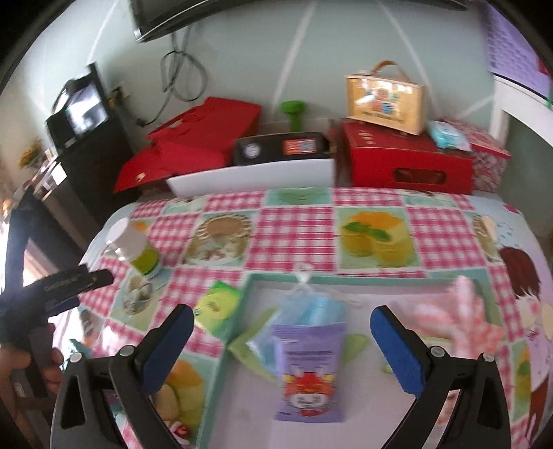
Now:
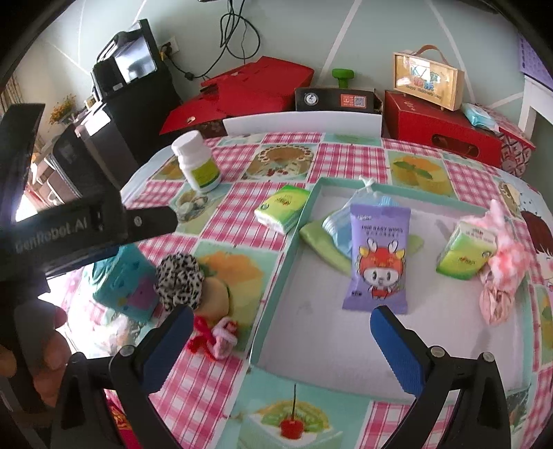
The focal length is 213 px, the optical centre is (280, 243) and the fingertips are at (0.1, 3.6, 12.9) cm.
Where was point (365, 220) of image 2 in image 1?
[291, 344]
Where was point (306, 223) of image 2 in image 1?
[235, 335]
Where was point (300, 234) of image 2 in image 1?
[228, 351]
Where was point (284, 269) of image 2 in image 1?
[219, 383]
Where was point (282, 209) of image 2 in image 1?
[212, 318]
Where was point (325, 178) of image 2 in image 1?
[257, 272]
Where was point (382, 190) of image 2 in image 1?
[321, 282]
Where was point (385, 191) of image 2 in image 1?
[325, 282]
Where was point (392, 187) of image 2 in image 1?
[336, 273]
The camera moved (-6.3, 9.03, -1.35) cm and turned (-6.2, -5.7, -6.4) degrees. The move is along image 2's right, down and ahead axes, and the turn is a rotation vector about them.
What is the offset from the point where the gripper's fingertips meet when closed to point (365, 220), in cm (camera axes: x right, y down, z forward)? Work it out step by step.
Same point in image 1: (291, 344)
Lens distortion: too large to triangulate
Estimated depth ≈ 18.8 cm
Right of the camera ≈ 8.0 cm
Down from the camera ≈ -2.1 cm
From the fingertips = (right, down, depth) - fingertips = (8.0, -2.1, 18.8) - (0.1, 3.6, 12.9) = (7.9, -5.7, 5.9) cm
If I closed now, would that point be between the fingertips? no
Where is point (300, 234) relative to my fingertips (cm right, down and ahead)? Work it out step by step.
Same point in image 1: (228, 351)
Lens distortion: too large to triangulate
Estimated depth ≈ 21.9 cm
Right of the camera = (x - centre x) · depth / focal length = (300 - 280) · 21.9 / 213 = 2.1 cm
Down from the camera = (y - centre y) · depth / focal length = (234 - 243) · 21.9 / 213 = -0.9 cm
From the fingertips = (right, down, depth) - fingertips = (2.1, -0.9, 21.9) - (0.1, 3.6, 12.9) = (2.0, -4.5, 9.0) cm
If I closed now, would that point be between the fingertips? no
